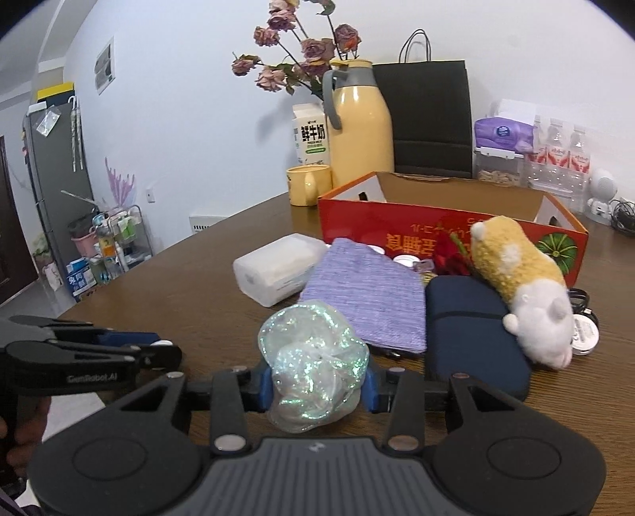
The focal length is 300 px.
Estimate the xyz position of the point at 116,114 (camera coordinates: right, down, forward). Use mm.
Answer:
(-1293, -1097, 1315)

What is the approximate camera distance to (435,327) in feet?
0.657

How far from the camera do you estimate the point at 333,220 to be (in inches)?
14.22

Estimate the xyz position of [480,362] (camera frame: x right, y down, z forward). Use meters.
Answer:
(0.102, 0.048, 0.161)

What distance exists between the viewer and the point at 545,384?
0.522ft

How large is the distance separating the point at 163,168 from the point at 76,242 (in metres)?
1.339

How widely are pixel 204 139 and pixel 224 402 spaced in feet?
4.169

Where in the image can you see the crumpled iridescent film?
[314,365]

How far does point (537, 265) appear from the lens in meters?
0.191

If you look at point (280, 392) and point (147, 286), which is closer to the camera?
point (280, 392)

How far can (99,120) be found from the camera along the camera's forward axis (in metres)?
1.452

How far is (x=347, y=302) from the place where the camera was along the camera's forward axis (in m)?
0.226

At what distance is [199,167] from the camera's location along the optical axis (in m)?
1.156

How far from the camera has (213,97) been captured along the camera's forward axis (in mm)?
947

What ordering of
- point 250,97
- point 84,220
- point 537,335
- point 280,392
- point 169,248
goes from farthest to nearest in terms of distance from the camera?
point 84,220
point 250,97
point 169,248
point 537,335
point 280,392

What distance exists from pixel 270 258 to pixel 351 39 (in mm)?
518

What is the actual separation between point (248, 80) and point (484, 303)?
1.051m

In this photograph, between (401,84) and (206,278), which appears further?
(401,84)
